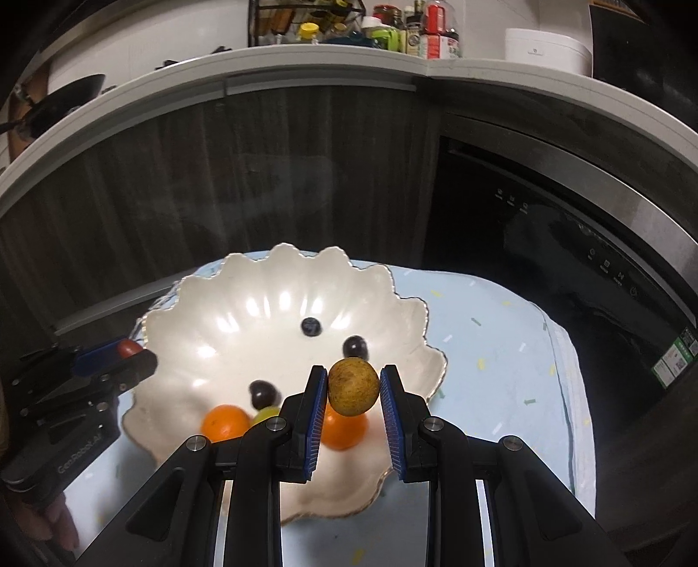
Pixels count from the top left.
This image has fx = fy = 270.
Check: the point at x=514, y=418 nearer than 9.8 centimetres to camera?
No.
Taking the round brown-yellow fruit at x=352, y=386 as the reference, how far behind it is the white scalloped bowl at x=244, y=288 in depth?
About 18.5 centimetres.
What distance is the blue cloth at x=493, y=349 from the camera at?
About 27.5 centimetres.
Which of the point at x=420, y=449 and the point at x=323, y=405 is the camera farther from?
The point at x=323, y=405.
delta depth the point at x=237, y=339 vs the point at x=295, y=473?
About 21.6 centimetres.
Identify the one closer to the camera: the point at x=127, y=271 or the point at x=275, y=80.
The point at x=275, y=80.
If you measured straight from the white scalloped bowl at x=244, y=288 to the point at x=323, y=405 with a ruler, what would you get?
About 23.1 centimetres.
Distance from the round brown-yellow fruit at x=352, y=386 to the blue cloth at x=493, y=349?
About 23.1 centimetres.
